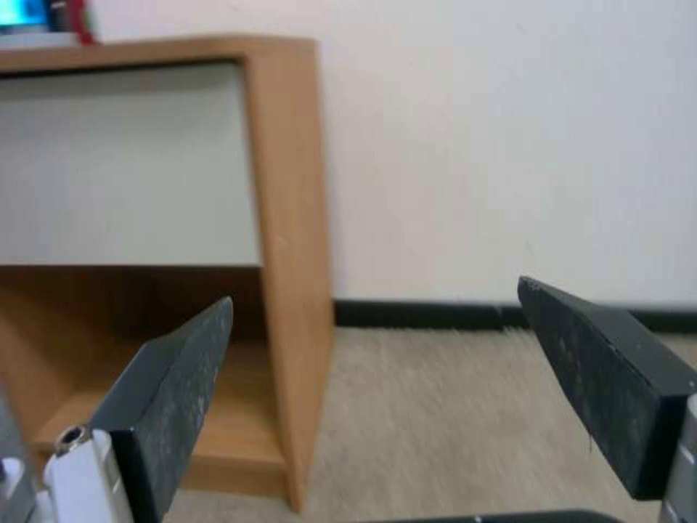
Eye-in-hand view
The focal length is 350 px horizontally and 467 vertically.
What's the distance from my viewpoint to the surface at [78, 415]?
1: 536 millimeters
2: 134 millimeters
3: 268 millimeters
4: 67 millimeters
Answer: 1
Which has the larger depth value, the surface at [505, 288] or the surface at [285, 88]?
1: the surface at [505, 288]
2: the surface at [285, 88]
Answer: 1
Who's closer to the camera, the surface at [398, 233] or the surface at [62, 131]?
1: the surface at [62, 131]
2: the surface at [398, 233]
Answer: 1
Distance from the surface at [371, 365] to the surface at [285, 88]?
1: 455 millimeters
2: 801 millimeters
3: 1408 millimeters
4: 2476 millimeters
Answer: 1
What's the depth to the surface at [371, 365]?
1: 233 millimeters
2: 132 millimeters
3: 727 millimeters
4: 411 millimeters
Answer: 3
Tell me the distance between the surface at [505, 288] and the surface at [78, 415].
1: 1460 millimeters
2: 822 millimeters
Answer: 2
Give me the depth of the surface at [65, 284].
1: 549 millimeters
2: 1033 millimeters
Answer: 1
